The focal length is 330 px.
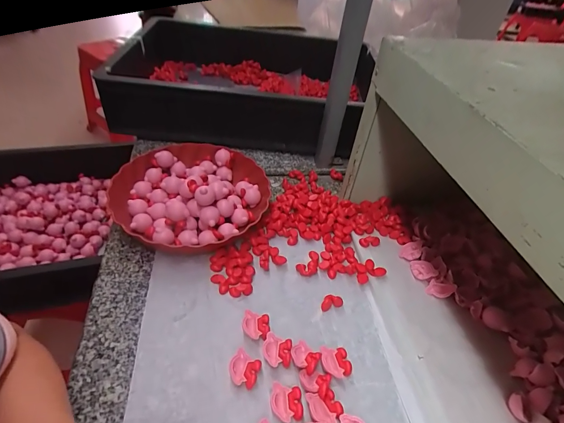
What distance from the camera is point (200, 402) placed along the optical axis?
34.9cm

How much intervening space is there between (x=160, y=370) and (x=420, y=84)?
421 mm

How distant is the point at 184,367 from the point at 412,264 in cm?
33.6

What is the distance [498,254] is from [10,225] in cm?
94.3

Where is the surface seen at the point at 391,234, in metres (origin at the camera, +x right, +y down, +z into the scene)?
(0.177, 0.036, 0.535)

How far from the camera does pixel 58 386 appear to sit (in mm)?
289

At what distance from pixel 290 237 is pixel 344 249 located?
0.09 metres

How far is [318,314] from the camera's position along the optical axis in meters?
0.44

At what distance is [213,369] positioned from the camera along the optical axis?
375 millimetres

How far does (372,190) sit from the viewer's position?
0.56 m

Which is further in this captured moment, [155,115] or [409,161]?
[155,115]

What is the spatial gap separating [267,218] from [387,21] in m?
1.05

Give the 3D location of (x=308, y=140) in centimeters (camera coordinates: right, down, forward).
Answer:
(5.7, -14.8, 69.6)

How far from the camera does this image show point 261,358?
383 mm

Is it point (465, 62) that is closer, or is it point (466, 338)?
point (465, 62)

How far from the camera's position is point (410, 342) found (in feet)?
1.36

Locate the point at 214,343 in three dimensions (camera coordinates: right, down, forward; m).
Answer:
(-0.079, 0.157, 0.392)

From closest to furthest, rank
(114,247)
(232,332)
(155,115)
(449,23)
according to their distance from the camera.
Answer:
(232,332)
(114,247)
(155,115)
(449,23)

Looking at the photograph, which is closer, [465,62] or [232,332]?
[465,62]

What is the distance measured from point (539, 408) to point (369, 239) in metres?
0.27

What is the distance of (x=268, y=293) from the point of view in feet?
1.48

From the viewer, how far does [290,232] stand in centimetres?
52.9

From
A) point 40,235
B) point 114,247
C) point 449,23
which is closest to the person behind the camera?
point 114,247
